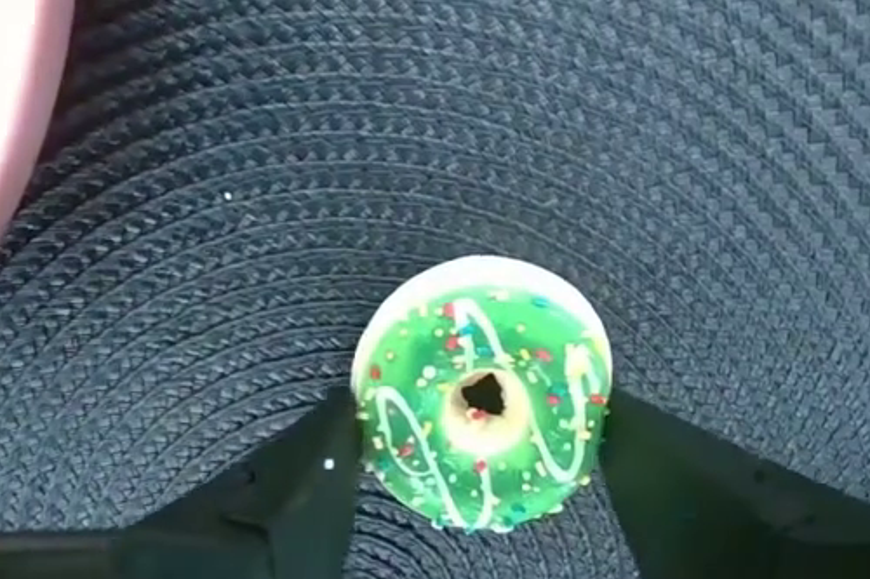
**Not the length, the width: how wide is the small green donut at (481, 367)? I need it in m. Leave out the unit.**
0.044

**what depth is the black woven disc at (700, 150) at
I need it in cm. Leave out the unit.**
10.5

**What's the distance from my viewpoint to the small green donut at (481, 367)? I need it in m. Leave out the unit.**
0.095

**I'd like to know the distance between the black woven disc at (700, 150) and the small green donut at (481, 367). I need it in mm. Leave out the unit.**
59

